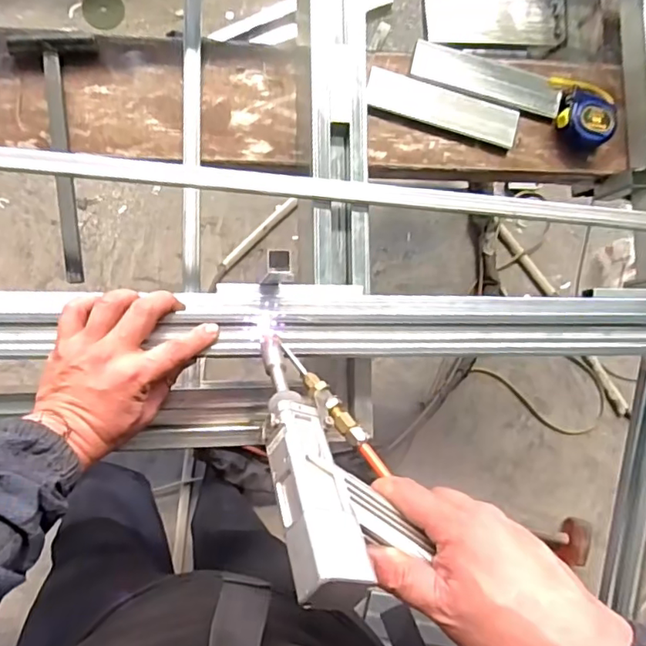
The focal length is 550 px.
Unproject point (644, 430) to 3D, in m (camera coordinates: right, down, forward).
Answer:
(0.567, 0.191, 1.014)

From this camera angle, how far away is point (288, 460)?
368 mm

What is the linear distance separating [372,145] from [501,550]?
0.503 m

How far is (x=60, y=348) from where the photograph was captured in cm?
44.1

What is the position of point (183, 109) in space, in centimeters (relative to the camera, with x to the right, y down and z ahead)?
(-16.2, -24.8, 62.8)

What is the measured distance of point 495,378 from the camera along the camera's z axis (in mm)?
1410

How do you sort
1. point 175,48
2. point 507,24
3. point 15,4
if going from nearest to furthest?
point 175,48
point 507,24
point 15,4

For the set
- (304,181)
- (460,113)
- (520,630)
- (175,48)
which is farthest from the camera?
(460,113)

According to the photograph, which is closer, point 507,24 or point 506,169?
point 506,169

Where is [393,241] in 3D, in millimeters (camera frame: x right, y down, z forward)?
(172, -201, 1372)

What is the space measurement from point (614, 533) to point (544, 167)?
35.14 inches

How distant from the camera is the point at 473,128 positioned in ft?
2.305

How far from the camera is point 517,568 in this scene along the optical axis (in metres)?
0.327

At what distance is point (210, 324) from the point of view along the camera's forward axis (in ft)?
1.597

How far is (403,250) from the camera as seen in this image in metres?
1.378

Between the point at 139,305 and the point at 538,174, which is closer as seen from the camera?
the point at 139,305

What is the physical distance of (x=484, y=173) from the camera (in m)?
0.727

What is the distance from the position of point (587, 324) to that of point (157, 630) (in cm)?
47.9

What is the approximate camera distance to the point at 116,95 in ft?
2.040

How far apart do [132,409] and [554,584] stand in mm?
322

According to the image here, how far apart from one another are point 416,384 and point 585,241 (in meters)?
0.594

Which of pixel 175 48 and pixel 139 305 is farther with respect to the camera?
pixel 175 48

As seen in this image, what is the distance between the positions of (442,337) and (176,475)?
0.900 m
